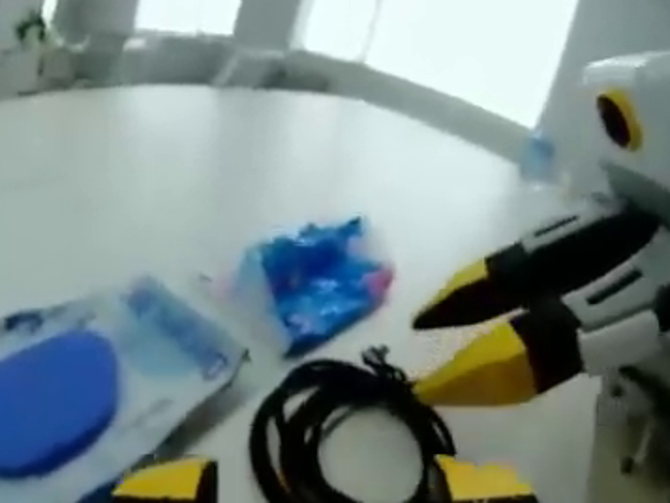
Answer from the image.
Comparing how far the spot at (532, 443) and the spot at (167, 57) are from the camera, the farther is the spot at (167, 57).
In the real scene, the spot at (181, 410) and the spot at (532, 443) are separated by 0.217 m, point to point.
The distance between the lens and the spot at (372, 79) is 2.366 m.
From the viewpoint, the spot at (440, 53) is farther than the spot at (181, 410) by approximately 1.948 m.
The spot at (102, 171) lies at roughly 0.406 m from the camera.
